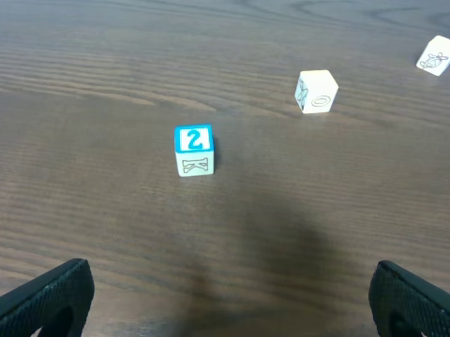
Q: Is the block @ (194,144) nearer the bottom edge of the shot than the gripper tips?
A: No.
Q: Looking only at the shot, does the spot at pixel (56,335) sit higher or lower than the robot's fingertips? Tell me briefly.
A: The spot at pixel (56,335) is lower in the shot.
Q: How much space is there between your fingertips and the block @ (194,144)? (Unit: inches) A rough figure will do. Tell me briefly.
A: Looks like 6 inches.
